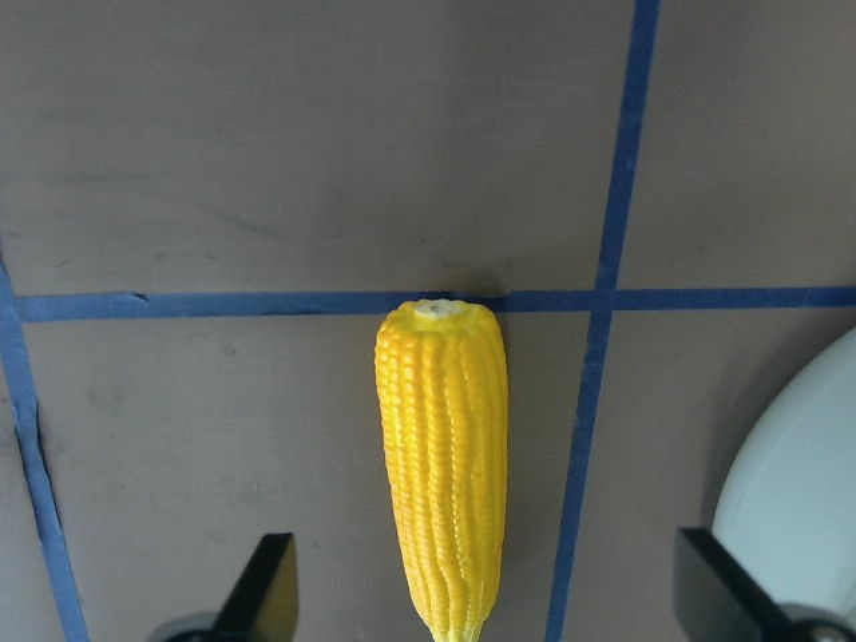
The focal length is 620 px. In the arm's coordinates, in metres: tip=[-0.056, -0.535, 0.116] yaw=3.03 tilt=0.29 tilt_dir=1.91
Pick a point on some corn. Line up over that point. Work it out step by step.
Corn: pixel (442, 375)
Where the gripper would land: (440, 412)
Error right in the picture ≈ 0.001 m
Error up in the picture ≈ 0.014 m
Picture right, in the arm's axes = (cos(yaw), sin(yaw)) = (cos(3.03), sin(3.03)) = (-0.994, 0.111)
Picture up, in the arm's axes = (-sin(yaw), cos(yaw)) = (-0.111, -0.994)
Move = error right × picture right + error up × picture up = 0.001 × (-0.994, 0.111) + 0.014 × (-0.111, -0.994) = (-0.003, -0.014) m
New position = tip + move = (-0.056, -0.535) + (-0.003, -0.014) = (-0.059, -0.549) m
Distance to move = √((-0.003)² + (-0.014)²) = 0.014 m
Lined up to begin with (within 0.02 m)? 0.014 < 0.02, so yes
